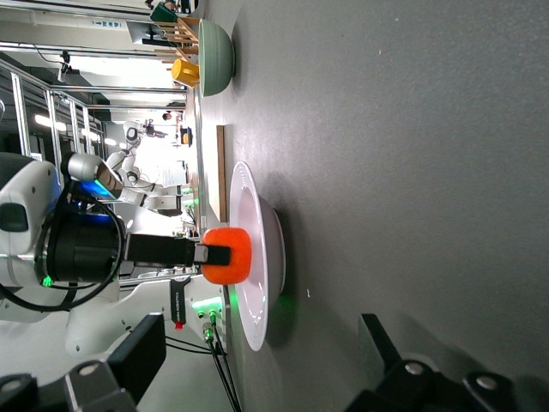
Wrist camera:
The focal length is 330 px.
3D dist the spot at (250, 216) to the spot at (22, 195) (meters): 0.24
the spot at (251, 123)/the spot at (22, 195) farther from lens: spot at (251, 123)
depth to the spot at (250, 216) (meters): 0.44
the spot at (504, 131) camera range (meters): 0.11
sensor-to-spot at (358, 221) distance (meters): 0.20
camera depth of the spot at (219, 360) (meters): 0.86
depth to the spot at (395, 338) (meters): 0.17
